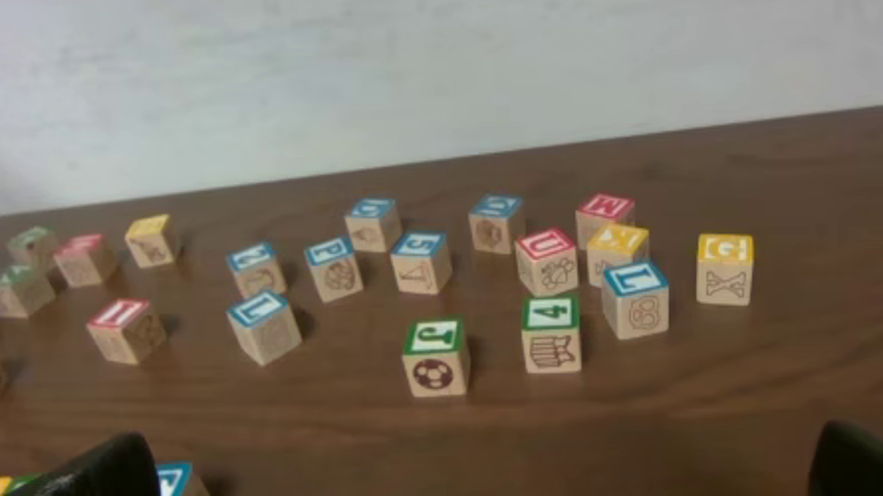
the block at (x=727, y=250) depth from viewpoint	14.6 inches.
the block at (x=727, y=250) span	1.6 inches.
